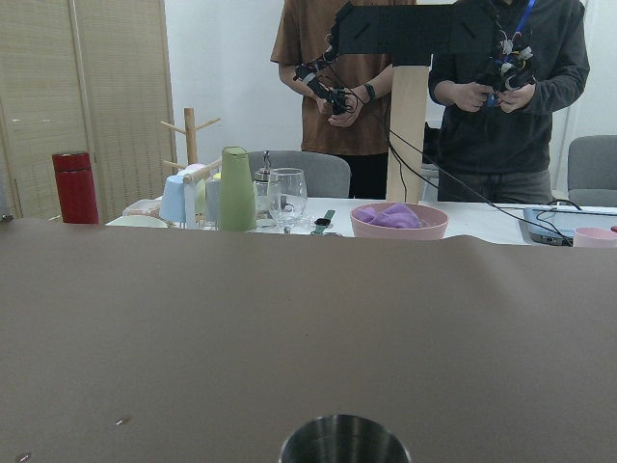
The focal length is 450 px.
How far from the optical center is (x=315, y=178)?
1462 mm

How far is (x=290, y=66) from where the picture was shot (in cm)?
165.7

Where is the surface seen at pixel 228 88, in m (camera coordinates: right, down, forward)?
(-0.453, -0.826, 2.542)

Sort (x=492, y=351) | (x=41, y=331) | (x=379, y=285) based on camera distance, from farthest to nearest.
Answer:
(x=379, y=285) > (x=41, y=331) > (x=492, y=351)

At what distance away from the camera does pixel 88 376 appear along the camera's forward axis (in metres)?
0.39

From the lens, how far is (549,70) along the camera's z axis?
1414mm

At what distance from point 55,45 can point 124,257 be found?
1386mm

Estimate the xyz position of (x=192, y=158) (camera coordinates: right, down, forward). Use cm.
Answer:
(-29.8, -19.3, 114.7)

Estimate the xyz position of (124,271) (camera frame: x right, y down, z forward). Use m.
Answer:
(-0.251, 0.051, 0.612)

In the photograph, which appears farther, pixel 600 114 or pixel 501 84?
pixel 600 114

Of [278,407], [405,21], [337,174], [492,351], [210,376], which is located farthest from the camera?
[337,174]

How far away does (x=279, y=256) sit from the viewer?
2.190ft

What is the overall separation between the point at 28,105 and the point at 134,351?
151.1 centimetres

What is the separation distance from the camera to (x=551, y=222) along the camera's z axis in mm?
1088

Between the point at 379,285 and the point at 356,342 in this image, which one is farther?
the point at 379,285

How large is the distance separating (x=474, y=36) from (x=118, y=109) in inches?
57.92

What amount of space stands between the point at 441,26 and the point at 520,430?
109.6cm

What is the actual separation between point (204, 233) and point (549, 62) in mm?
1256

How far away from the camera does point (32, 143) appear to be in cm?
159.8

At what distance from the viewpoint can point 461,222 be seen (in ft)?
3.91

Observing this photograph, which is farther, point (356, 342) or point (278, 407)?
point (356, 342)

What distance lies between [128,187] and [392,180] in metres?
1.30

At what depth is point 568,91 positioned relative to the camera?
1.36 meters
